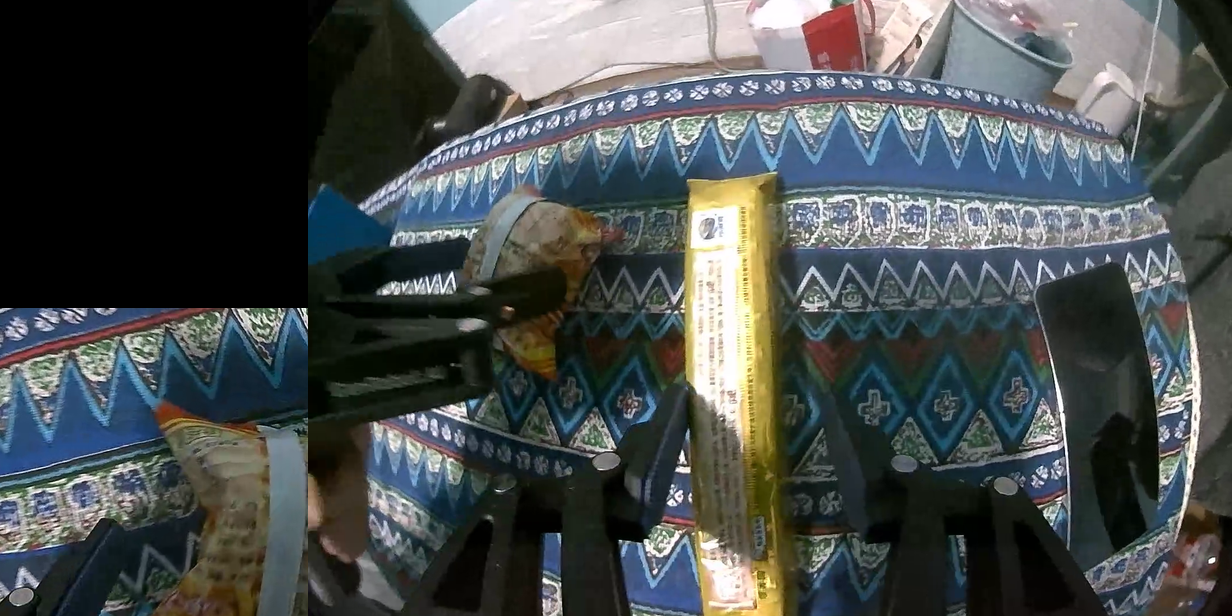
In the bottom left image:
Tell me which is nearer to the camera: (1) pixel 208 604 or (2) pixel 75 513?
(1) pixel 208 604

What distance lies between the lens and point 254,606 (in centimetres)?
9.0

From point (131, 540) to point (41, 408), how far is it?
0.065 m

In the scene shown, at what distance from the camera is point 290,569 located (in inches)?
3.45

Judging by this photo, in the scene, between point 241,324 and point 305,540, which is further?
point 241,324

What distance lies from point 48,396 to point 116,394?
30 mm

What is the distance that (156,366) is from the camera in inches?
5.57

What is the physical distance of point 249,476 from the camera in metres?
0.092

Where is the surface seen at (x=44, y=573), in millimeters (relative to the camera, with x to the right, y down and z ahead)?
(-47, 46, 140)

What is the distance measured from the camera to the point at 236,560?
9.0cm

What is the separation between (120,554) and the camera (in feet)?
0.380

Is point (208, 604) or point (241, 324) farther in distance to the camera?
point (241, 324)

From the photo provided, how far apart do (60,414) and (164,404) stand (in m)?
0.044

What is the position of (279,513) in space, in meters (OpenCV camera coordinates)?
(0.032, 0.014, 0.088)

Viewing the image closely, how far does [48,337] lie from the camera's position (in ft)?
0.471

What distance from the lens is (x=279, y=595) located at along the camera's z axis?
0.291 ft

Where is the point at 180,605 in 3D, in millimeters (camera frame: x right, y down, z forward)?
(6, 40, 96)

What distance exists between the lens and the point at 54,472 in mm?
145

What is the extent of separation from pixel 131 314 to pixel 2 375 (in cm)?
6.4

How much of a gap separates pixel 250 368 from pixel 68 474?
86 millimetres

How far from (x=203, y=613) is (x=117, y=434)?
78 millimetres
